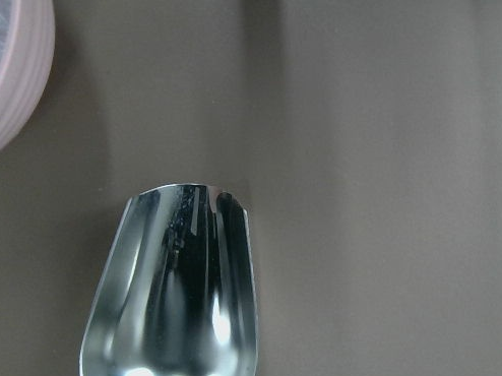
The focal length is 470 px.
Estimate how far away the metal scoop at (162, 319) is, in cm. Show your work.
Real span ~ 9.2 cm
Endpoints: (89, 319), (256, 319)
Span in pixels = 256 - 89 = 167 px
Depth = focal length * real span / span in pixels = 470 * 9.2 / 167 = 25.9 cm
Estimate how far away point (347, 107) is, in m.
0.29
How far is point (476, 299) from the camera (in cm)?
30.2
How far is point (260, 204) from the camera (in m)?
0.29
